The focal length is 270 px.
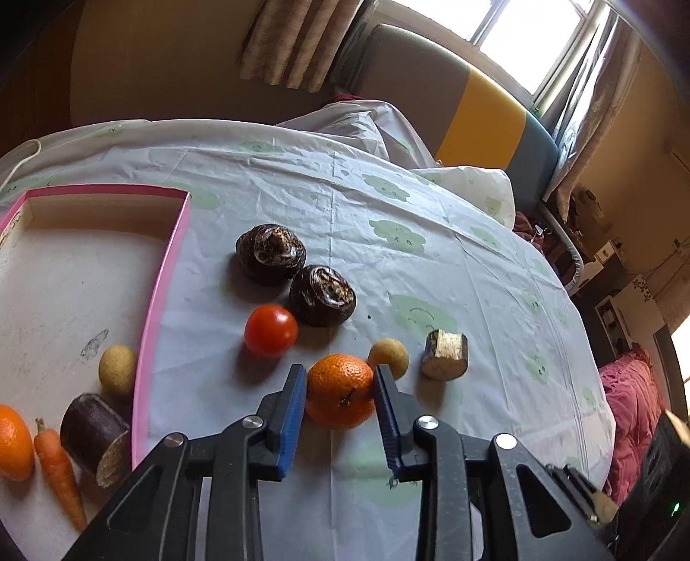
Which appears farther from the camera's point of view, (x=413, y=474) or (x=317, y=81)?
(x=317, y=81)

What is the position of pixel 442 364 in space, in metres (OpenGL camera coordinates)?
(0.070, -0.042, -0.166)

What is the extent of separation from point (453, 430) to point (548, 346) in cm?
32.5

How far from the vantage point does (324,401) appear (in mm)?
114

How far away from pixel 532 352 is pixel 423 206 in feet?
0.772

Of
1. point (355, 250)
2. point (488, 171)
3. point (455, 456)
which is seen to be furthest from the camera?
point (488, 171)

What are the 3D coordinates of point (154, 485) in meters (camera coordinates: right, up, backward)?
(-0.052, -0.052, -0.047)

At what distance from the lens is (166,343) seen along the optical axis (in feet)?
0.415

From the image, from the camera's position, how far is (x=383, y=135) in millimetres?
600

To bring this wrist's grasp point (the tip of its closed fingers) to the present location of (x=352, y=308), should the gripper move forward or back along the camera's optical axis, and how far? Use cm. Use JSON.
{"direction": "forward", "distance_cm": 4.4}

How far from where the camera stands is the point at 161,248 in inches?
6.03

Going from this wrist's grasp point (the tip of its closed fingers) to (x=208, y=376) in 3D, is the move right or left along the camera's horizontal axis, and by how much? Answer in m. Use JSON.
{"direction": "left", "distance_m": 0.070}

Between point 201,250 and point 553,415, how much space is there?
38.6 cm

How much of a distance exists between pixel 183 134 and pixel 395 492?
1.271 ft

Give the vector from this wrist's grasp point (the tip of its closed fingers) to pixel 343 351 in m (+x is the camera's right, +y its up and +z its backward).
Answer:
(0.003, 0.003, -0.038)

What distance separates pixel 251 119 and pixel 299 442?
1.091 meters

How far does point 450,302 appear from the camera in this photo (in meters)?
0.239

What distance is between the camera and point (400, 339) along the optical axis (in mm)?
191

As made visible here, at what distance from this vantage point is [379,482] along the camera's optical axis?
0.409 ft

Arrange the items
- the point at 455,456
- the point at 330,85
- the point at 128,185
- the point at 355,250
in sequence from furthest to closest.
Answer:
the point at 330,85 → the point at 355,250 → the point at 128,185 → the point at 455,456

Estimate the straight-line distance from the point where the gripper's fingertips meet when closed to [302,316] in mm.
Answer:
45

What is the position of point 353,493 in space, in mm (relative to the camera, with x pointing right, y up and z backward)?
(8, -104, -117)

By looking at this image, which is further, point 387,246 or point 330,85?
point 330,85

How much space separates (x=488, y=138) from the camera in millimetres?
822

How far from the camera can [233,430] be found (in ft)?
0.236

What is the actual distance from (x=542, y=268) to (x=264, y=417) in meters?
0.565
